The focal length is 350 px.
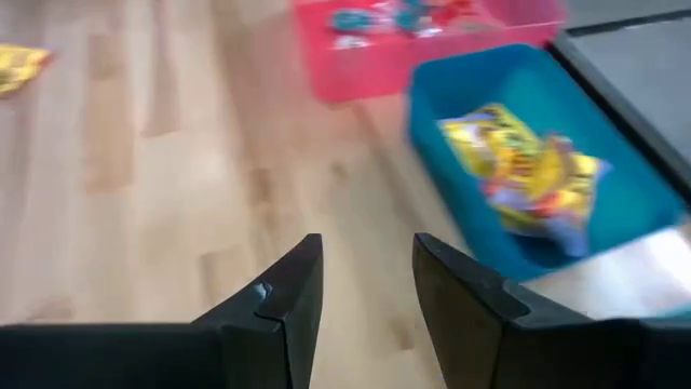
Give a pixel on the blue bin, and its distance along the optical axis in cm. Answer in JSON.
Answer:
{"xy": [449, 192], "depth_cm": 27.4}

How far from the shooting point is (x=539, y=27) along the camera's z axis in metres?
0.324

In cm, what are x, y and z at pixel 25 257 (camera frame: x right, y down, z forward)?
(-23.8, 4.9, 26.1)

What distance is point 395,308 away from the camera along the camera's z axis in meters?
0.254

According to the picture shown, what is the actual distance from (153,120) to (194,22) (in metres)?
0.151

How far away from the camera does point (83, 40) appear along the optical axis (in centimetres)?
38.6

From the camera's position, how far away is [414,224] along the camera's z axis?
288mm

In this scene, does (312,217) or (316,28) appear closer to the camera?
(312,217)

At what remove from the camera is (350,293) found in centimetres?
25.8

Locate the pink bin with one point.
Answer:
[432,31]

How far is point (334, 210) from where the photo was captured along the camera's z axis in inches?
11.50

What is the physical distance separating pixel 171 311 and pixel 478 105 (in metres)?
0.323

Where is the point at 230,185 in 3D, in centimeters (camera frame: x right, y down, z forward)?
(-9.6, -0.6, 30.0)

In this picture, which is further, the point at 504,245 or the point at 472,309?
the point at 504,245

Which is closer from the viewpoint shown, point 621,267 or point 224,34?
point 621,267

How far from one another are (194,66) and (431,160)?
26.5 cm

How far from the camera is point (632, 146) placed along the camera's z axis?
0.333m

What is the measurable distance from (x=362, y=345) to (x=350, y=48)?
0.762 ft

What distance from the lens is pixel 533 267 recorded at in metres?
0.203
